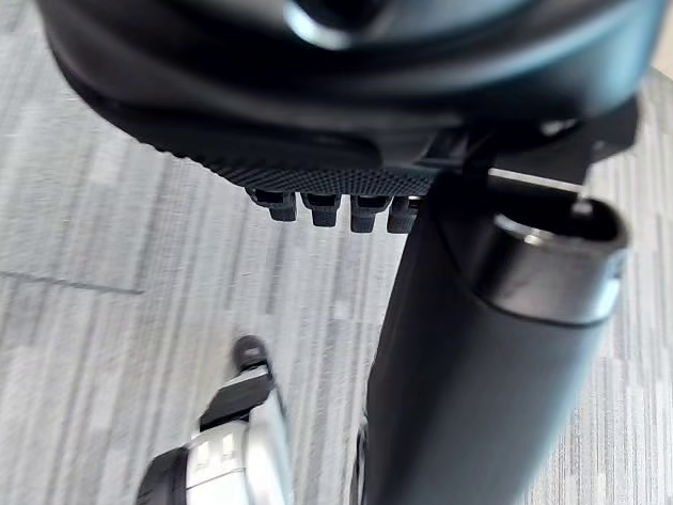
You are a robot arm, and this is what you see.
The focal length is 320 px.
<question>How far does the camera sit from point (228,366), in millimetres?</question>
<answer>approx. 567 millimetres</answer>
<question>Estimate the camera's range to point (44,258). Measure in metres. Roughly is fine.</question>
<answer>approx. 0.52 metres</answer>
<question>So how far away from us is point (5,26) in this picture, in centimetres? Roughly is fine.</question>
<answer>approx. 55 centimetres</answer>
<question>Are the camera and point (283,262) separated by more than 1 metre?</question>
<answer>nope</answer>
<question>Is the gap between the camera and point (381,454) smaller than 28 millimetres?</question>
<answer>nope</answer>
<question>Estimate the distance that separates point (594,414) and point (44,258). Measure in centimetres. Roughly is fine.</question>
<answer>approx. 131 centimetres</answer>
